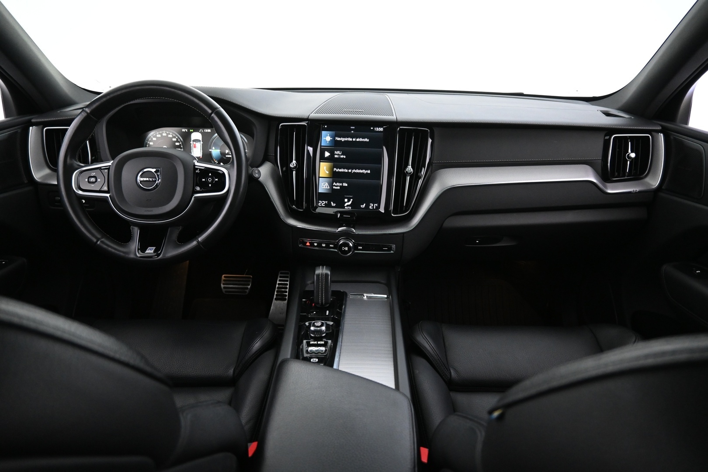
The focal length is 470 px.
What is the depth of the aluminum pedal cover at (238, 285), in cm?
144.3
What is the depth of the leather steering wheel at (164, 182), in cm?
95.8
